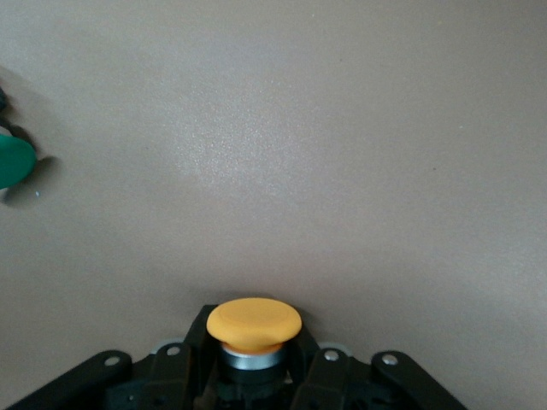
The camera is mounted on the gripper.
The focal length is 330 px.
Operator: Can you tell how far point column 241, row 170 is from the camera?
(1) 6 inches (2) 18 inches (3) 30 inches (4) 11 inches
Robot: 1
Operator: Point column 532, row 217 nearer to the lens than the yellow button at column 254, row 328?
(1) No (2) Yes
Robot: 1
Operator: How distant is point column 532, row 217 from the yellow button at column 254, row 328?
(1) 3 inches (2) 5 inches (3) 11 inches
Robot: 2
